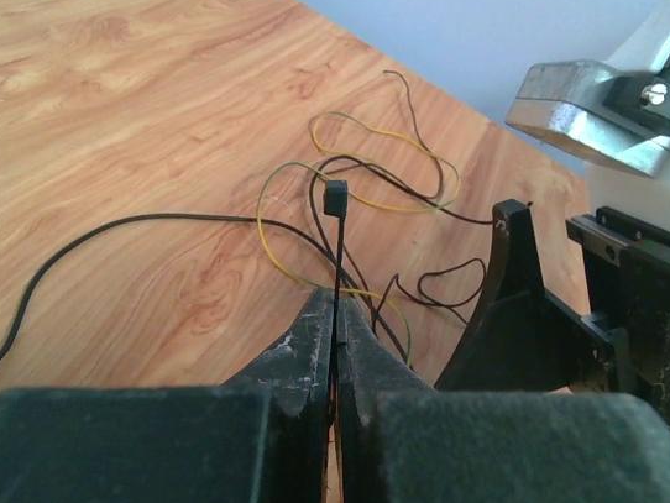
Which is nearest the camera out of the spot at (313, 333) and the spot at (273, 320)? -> the spot at (313, 333)
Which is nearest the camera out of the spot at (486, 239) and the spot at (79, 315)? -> the spot at (79, 315)
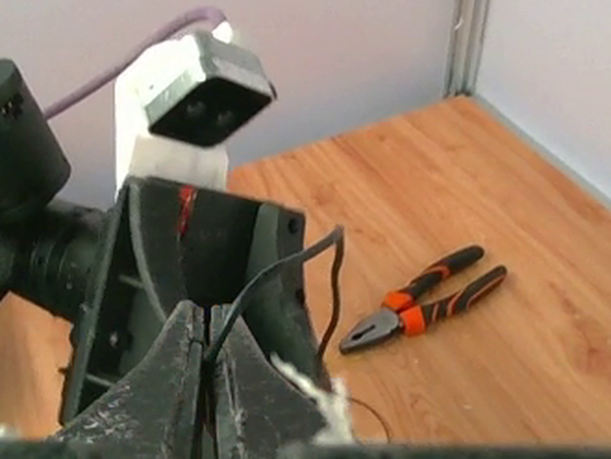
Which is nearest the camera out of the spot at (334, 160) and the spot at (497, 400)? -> the spot at (497, 400)
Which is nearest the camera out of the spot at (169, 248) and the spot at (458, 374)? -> the spot at (169, 248)
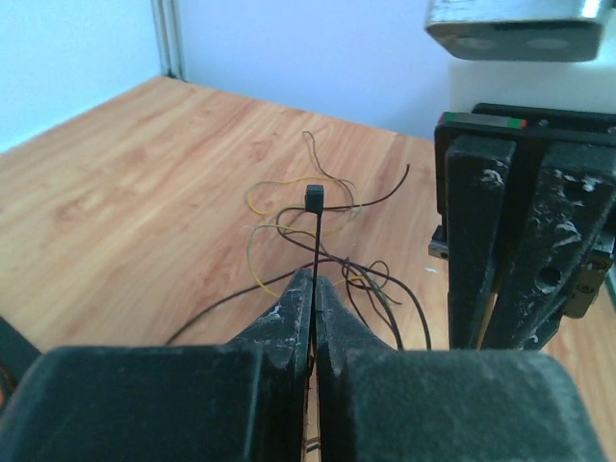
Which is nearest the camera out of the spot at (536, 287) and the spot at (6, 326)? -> the spot at (536, 287)
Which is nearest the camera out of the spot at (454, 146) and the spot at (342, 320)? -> the spot at (342, 320)
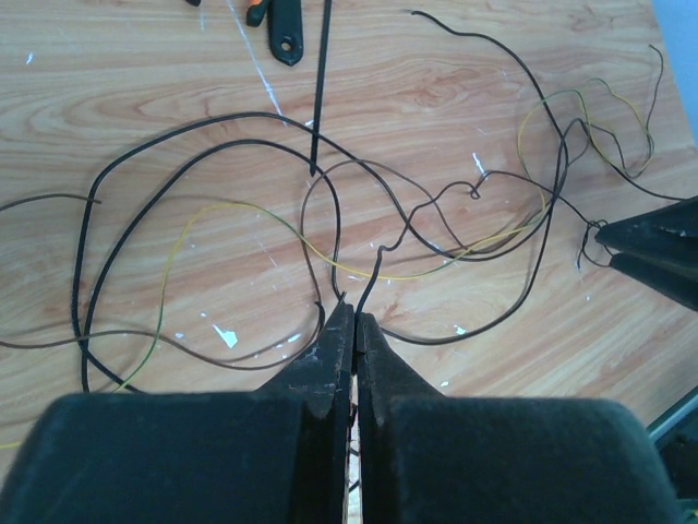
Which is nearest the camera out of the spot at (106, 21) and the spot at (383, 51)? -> the spot at (106, 21)
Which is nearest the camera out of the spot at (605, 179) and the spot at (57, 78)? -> the spot at (57, 78)
